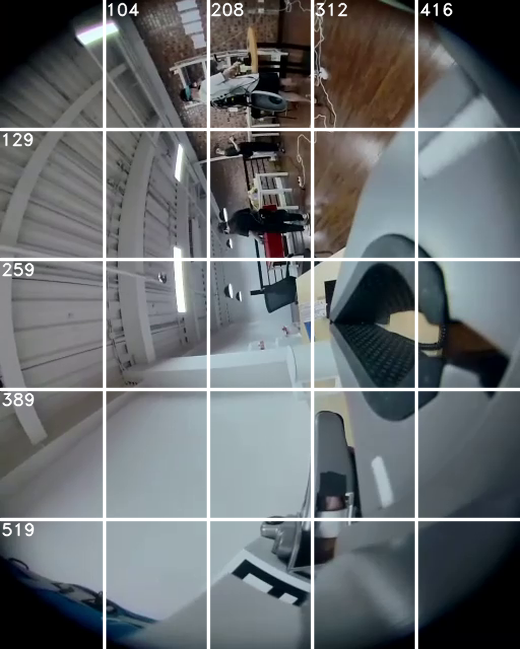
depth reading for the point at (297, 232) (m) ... 3.2
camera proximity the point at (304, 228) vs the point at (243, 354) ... point at (243, 354)
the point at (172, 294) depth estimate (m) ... 3.2
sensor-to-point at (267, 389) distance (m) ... 1.5
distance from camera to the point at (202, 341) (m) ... 4.1
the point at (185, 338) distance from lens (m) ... 3.7
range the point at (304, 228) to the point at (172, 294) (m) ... 3.1
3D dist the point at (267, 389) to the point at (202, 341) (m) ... 3.1
